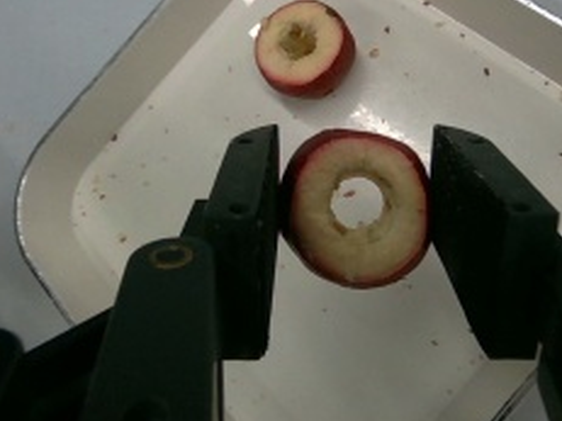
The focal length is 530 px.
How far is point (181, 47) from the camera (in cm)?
18.5
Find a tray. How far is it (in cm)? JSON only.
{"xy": [478, 64], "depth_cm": 15.5}
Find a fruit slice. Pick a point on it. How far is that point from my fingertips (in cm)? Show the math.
Where the fingertips would meet: pixel (352, 164), depth ~ 11.2 cm
Fruit slice: pixel (363, 254), depth ~ 8.0 cm
Ahead = object depth - fingertip depth = 8.0 - 11.2 = -3.2 cm
Right of the fingertips ~ -0.1 cm
Down from the fingertips ~ 1.2 cm
Straight-line distance = sqrt(ahead**2 + right**2 + down**2) = sqrt((-3.2)**2 + (-0.1)**2 + 1.2**2) = 3.4 cm
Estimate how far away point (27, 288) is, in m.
0.181
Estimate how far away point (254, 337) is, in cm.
7.2
